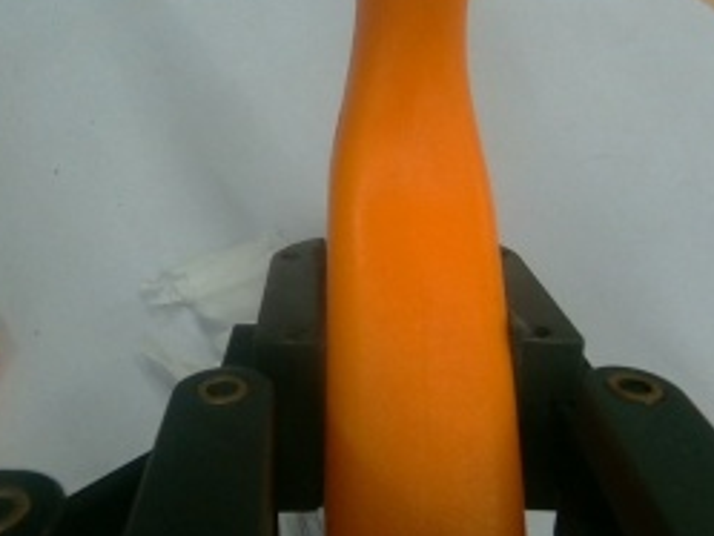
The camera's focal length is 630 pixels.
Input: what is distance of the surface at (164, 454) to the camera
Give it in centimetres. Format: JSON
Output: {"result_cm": 6.1}
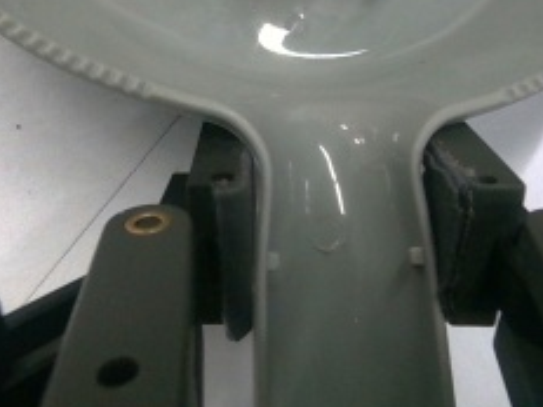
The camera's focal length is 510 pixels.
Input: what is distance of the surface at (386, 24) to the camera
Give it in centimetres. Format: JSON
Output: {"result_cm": 11.2}
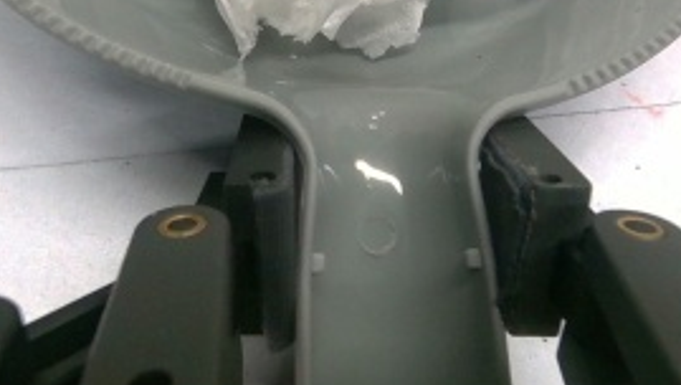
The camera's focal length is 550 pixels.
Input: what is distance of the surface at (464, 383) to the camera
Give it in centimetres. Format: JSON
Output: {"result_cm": 7.9}
